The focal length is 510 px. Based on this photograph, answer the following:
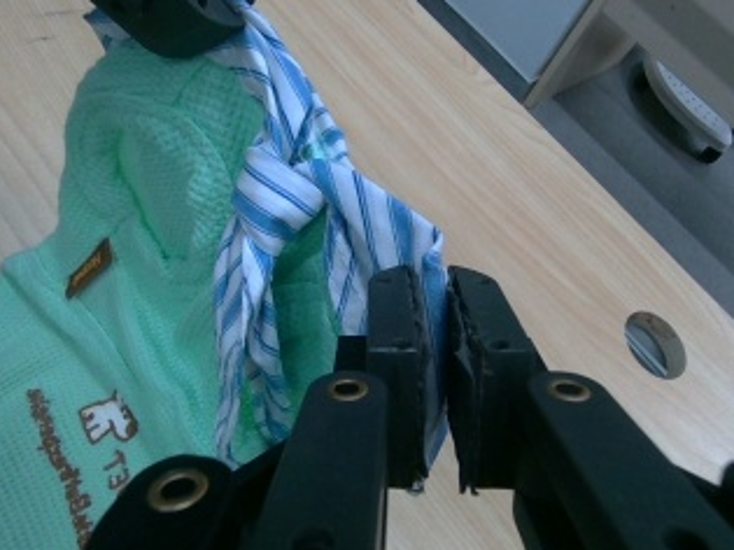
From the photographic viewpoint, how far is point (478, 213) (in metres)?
0.343

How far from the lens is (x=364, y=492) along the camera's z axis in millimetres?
51

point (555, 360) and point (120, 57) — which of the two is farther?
point (555, 360)

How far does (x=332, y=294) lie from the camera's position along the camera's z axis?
0.099m

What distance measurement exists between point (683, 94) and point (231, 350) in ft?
5.680

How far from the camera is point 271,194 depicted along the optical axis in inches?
3.86

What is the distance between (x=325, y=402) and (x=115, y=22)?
4.45 inches

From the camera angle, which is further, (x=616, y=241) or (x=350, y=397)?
(x=616, y=241)

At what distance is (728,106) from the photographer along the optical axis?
41.24 inches

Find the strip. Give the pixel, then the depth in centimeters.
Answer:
(278, 194), 9.8 centimeters

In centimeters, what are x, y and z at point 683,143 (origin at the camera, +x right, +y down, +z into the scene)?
(94.7, -39.3, 146.9)

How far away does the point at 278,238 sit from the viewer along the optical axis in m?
0.100

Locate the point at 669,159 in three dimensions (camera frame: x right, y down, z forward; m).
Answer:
(0.865, -0.329, 1.407)

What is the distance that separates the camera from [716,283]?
46.94 inches

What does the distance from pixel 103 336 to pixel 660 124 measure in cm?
168.2

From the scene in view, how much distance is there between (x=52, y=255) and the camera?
22.8 centimetres

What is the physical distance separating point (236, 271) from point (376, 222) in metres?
0.028

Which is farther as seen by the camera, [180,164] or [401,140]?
[401,140]
